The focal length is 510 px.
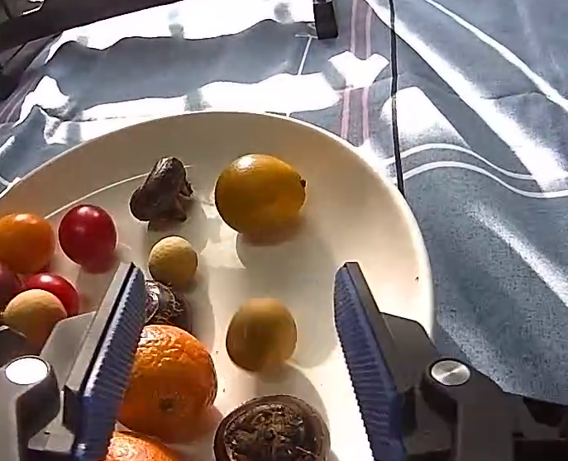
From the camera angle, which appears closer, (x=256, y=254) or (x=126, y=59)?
(x=256, y=254)

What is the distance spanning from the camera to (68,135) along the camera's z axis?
1.212ft

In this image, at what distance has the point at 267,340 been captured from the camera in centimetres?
18.8

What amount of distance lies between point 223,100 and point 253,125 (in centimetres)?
9.7

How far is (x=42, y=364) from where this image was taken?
8.0 centimetres

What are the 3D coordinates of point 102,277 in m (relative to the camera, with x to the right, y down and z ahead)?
(-0.092, 0.026, 0.249)

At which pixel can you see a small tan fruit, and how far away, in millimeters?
[261, 335], 187 millimeters

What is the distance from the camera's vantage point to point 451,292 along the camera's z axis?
0.207 m

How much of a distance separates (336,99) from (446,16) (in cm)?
13.1

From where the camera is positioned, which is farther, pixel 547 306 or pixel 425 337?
pixel 547 306

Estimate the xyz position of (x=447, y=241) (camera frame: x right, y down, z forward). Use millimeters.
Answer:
(72, 6, 217)

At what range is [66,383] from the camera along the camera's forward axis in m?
0.080

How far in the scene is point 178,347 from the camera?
17.3 centimetres

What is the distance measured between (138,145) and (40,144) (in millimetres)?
133

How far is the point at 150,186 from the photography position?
25.0cm

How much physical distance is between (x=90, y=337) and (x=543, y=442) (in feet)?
0.277

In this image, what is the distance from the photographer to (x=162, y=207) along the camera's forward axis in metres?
0.254
